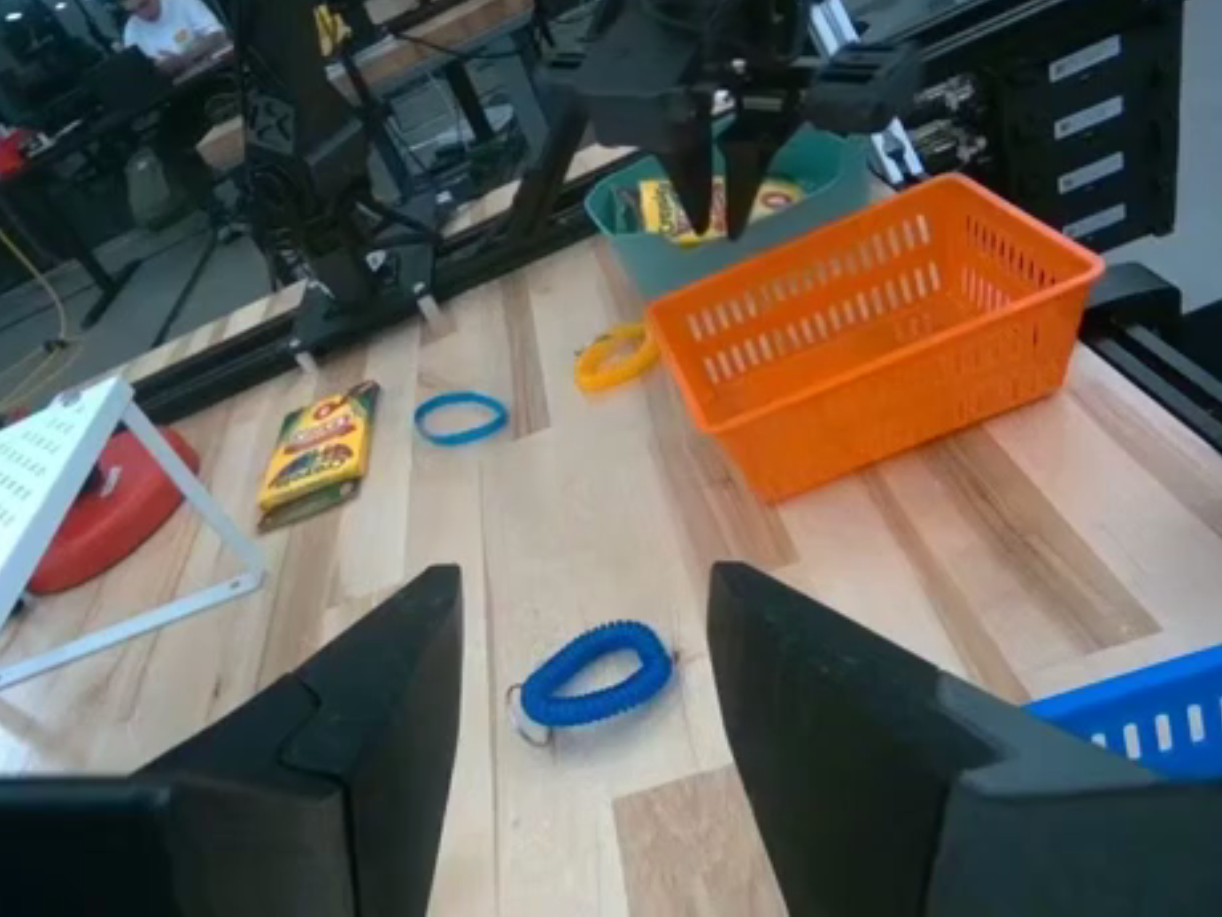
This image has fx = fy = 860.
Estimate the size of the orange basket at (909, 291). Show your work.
Actual size ≈ 16.8 cm
Edges: (695, 415), (1080, 247)
Apparent size = √((1080 − 695)² + (415 − 247)²) = 420 px
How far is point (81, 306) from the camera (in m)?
3.984
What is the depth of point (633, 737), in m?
0.303
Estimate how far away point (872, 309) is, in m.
0.413
